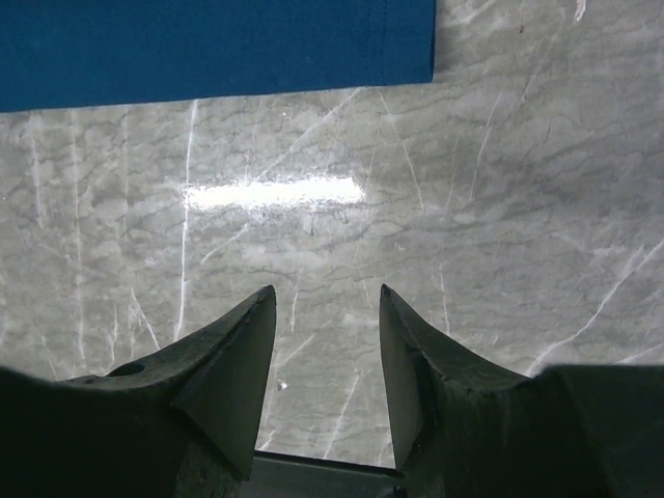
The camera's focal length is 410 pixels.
Question: At what distance from the camera does the point at column 575, row 166 appear?
[A] 17.9 centimeters
[B] 11.9 centimeters
Answer: [A] 17.9 centimeters

Question: What distance separates the point at column 312, row 176 from the camera?
[A] 21.1 centimeters
[B] 9.8 centimeters
Answer: [A] 21.1 centimeters

Question: Camera-to-point at column 585, row 111 range?
[A] 16.9 centimeters
[B] 8.8 centimeters
Answer: [A] 16.9 centimeters

Question: From this vantage point, how far off is the point at column 140, row 121?
[A] 11.5 centimeters
[B] 42.4 centimeters
[C] 22.1 centimeters
[D] 81.3 centimeters
Answer: [C] 22.1 centimeters

Question: Checking: how far is the point at column 321, row 260 from the point at column 140, row 121?
[A] 12.5 centimeters
[B] 18.2 centimeters
Answer: [A] 12.5 centimeters

Question: Depth estimate for the point at column 532, row 341, please.
[A] 4.9 centimeters
[B] 22.2 centimeters
[C] 10.5 centimeters
[D] 47.0 centimeters
Answer: [B] 22.2 centimeters

Question: Work out how far the point at column 225, row 466 is from the camera's viewpoint.
[A] 8.8 centimeters
[B] 29.7 centimeters
[C] 13.2 centimeters
[D] 19.8 centimeters
Answer: [A] 8.8 centimeters

